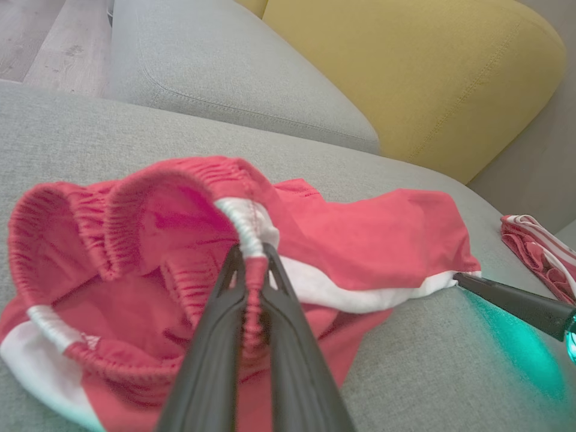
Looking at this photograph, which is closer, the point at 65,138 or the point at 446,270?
the point at 65,138

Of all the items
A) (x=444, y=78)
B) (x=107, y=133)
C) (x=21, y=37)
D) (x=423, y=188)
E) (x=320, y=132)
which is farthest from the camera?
(x=21, y=37)

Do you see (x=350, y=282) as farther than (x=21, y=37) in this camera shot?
No

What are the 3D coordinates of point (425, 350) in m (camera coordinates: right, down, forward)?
(0.089, 0.089, 0.198)

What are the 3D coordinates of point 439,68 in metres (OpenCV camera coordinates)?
(0.324, -0.317, 0.678)

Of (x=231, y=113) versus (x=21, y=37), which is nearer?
(x=231, y=113)

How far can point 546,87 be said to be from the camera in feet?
2.323

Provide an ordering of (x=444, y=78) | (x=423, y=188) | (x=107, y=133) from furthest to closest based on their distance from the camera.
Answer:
(x=444, y=78) → (x=423, y=188) → (x=107, y=133)

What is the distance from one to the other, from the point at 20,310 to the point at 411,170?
0.526m

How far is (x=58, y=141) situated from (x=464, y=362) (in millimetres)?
322

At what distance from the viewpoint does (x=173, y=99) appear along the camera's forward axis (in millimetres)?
442

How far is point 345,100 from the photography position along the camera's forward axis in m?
0.752

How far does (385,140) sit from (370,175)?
1.406ft

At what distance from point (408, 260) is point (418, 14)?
77.1 centimetres

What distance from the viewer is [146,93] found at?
1.447ft

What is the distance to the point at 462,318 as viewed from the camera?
0.242 m

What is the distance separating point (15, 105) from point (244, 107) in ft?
1.125

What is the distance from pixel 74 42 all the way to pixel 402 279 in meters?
1.561

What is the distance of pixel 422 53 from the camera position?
2.331 feet

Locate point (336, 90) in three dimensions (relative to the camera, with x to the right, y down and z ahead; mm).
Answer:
(120, -318, 775)

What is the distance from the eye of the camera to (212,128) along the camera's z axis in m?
0.318

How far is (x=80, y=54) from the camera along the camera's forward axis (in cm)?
108.0

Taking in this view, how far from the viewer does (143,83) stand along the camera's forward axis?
0.446m
